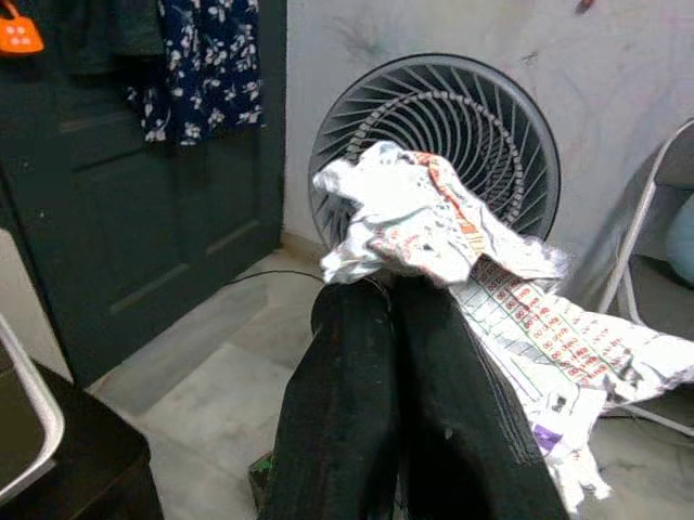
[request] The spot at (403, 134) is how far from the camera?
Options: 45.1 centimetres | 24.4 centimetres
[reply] 45.1 centimetres
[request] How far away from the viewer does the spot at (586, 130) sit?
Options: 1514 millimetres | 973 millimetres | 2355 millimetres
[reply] 973 millimetres
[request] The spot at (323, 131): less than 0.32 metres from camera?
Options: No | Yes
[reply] No
